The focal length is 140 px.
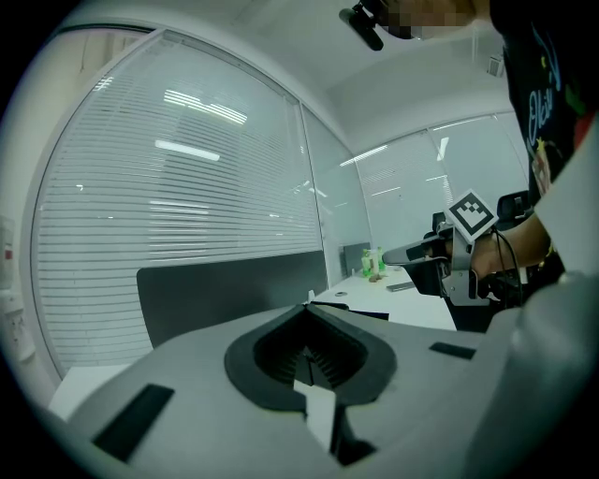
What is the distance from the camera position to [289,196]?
2.413 feet

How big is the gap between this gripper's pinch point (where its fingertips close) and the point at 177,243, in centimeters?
43.4

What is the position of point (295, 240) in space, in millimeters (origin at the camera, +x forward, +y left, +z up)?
(714, 35, -22)

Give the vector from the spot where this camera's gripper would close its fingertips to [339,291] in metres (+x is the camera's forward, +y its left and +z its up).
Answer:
(0.663, -0.207, -0.266)

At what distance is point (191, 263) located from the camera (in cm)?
35.5

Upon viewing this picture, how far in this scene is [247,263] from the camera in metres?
0.463

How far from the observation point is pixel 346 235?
1.208 meters

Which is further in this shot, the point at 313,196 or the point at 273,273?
the point at 313,196

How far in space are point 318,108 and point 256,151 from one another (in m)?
1.284

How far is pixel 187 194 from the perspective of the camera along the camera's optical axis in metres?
0.370

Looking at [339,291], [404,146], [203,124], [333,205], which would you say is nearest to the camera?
[203,124]

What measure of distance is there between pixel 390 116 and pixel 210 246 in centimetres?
269.1

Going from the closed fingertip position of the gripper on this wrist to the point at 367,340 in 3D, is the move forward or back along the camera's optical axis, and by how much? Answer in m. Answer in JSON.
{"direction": "back", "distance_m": 0.056}

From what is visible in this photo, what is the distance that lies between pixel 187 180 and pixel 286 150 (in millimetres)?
609

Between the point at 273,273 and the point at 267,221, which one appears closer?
the point at 273,273

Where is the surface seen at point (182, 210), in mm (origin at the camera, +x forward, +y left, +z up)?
(355, 366, 79)

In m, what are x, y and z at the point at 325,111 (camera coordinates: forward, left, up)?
(1.409, -0.287, 1.559)

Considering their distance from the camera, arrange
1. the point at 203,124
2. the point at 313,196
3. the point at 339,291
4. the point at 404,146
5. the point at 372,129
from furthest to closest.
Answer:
the point at 372,129
the point at 404,146
the point at 313,196
the point at 339,291
the point at 203,124

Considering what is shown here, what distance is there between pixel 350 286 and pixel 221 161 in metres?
0.930

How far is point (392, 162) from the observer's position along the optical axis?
1670mm

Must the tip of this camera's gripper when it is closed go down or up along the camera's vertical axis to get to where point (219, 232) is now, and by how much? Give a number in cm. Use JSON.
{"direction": "up", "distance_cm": 6.7}

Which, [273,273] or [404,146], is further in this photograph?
[404,146]

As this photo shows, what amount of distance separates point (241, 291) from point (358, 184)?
6.491ft

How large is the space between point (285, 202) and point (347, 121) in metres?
2.325

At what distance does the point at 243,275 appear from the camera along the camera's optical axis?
0.444 meters

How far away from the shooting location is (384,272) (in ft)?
3.301

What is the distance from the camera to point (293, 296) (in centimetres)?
59.5
